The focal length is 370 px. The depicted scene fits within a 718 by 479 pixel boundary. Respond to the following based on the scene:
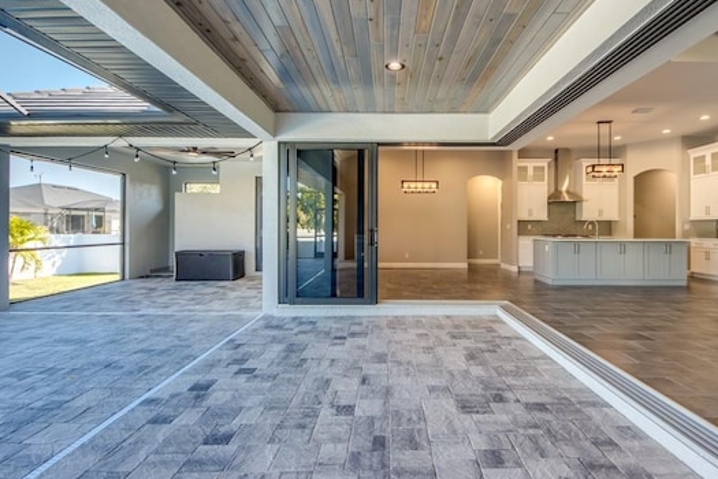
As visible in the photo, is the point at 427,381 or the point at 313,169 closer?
the point at 427,381

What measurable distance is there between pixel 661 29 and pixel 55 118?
20.7 feet

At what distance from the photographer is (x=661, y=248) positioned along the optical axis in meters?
6.61

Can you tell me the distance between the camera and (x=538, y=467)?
199 centimetres

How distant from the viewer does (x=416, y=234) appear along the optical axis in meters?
10.1

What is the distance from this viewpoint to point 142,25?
2302 mm

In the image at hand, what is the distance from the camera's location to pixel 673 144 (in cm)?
762

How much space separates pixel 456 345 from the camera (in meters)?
4.00

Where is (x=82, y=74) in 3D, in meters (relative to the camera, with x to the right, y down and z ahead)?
(-2.92, -1.77, 4.08)

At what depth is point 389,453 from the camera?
218 centimetres

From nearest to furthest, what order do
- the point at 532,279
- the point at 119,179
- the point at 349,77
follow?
the point at 349,77 → the point at 532,279 → the point at 119,179

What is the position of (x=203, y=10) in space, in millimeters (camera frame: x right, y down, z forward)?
(-1093, -1630, 2630)

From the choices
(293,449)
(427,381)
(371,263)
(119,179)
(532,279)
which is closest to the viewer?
(293,449)

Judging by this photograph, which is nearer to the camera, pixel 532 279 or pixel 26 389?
pixel 26 389

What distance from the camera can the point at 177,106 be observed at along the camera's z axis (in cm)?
424

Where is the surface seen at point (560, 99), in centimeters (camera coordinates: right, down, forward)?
(190, -132, 329)

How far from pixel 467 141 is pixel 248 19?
11.1 feet

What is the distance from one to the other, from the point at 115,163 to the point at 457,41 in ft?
27.9

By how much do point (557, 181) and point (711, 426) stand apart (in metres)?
8.07

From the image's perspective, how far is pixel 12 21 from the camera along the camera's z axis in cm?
256

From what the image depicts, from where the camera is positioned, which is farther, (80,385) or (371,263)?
(371,263)

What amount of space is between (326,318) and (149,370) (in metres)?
2.26

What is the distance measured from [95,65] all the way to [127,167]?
6.70 metres
